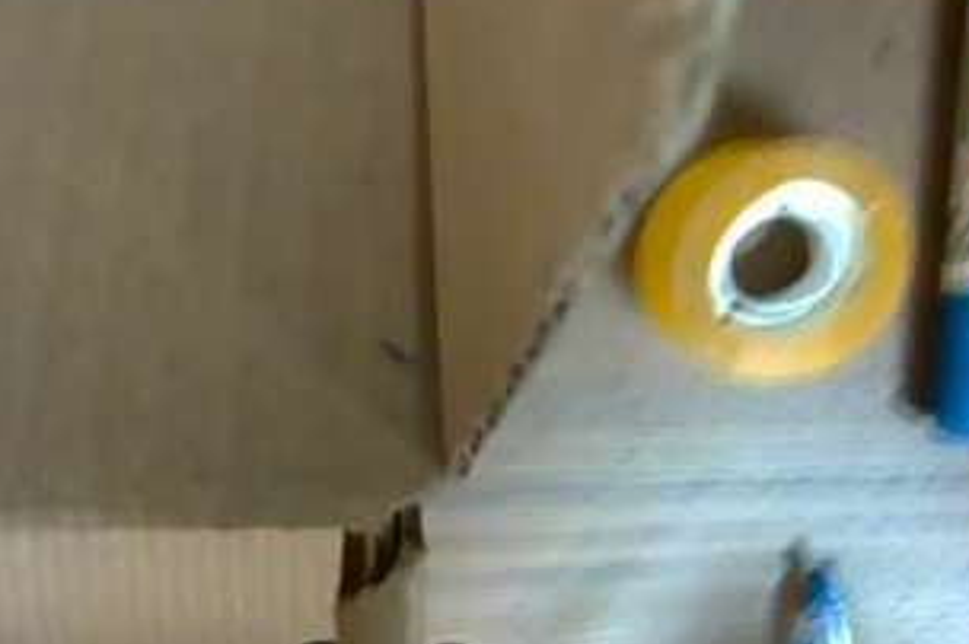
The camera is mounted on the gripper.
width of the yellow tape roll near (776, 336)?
approximately 6.3 centimetres
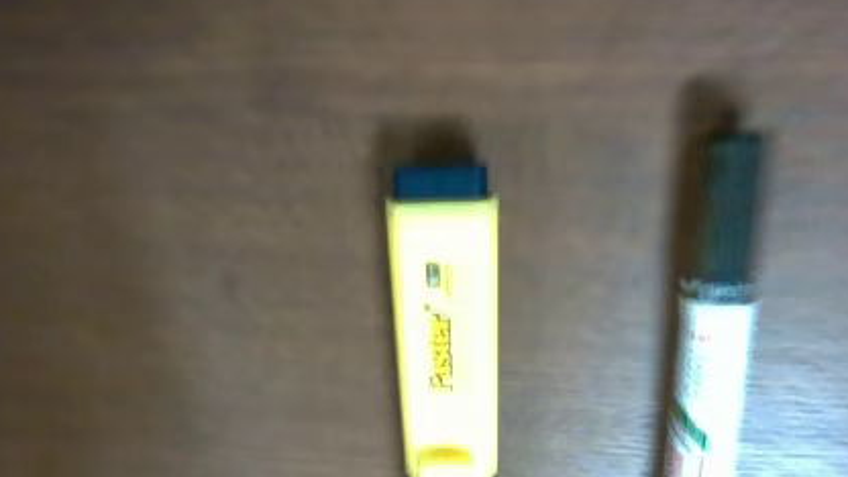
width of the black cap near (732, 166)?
approximately 1.1 centimetres
